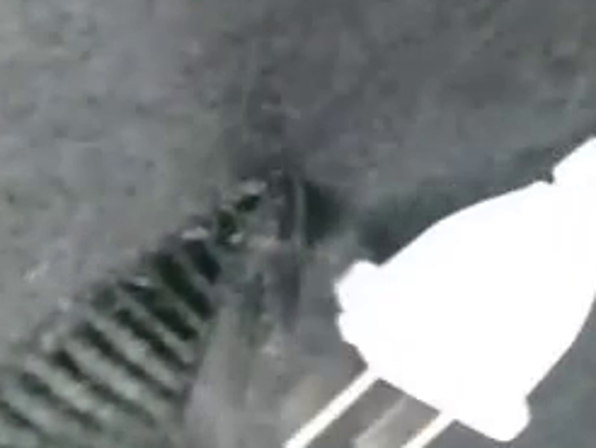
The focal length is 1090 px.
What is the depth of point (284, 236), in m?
0.124
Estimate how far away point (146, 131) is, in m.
0.122
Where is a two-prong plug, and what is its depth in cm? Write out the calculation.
Position in the image: (478, 301)
Opposite edges: (454, 214), (547, 376)
Size in pixels = sqrt((547 - 454)^2 + (376 - 214)^2) = 187 px
Real size: about 2.2 cm
Distance from the camera = focal length * real size / size in pixels = 1090 * 2.2 / 187 = 12.8 cm
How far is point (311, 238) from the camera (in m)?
0.129
